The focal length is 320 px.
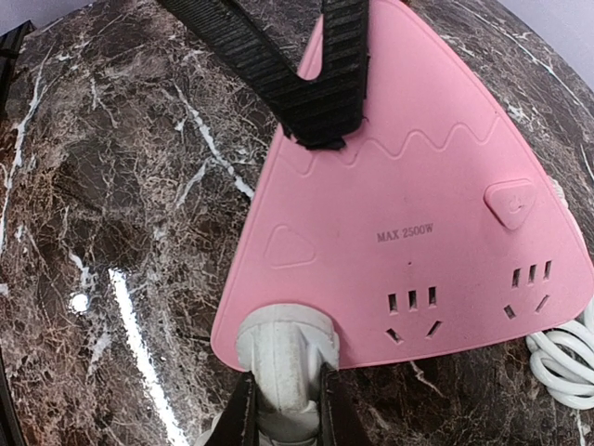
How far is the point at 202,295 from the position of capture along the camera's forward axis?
0.163 m

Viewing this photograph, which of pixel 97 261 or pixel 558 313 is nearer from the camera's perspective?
pixel 558 313

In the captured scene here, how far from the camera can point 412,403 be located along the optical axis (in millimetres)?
142

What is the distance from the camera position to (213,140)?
20.4cm

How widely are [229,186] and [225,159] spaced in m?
0.021

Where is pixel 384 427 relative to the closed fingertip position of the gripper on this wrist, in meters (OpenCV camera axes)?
(0.050, 0.054, 0.043)

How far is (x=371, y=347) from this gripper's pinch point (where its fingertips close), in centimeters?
3.0

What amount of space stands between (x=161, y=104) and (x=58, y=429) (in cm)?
23.2

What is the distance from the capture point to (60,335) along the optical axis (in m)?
0.146

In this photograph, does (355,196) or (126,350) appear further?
(126,350)

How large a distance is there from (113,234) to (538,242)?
8.10 inches

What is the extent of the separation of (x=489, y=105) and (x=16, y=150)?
0.315 m

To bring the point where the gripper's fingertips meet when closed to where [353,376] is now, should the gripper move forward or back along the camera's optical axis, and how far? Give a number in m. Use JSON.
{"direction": "forward", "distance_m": 0.055}

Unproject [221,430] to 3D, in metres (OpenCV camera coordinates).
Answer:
(-0.015, 0.047, 0.060)

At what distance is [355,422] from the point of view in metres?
0.064

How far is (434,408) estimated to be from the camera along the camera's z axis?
14.1 cm

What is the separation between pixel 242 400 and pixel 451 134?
0.085 m

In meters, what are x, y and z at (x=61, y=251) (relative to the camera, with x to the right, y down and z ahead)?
(-0.145, 0.018, 0.167)

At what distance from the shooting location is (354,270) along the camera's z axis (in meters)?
0.088

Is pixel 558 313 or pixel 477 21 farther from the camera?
pixel 477 21

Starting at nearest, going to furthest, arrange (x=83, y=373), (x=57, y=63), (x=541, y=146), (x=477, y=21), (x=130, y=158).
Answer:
(x=83, y=373) < (x=130, y=158) < (x=541, y=146) < (x=57, y=63) < (x=477, y=21)

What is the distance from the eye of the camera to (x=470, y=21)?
0.305m

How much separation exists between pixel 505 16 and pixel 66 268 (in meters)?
0.605

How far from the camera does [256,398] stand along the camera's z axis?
0.261 ft

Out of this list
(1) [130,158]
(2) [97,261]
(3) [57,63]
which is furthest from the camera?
(3) [57,63]

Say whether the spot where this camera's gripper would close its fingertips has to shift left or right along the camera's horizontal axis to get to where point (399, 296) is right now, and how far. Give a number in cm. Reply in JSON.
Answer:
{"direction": "right", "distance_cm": 3.2}

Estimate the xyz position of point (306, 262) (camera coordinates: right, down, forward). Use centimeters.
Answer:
(0.5, 1.1, 8.9)
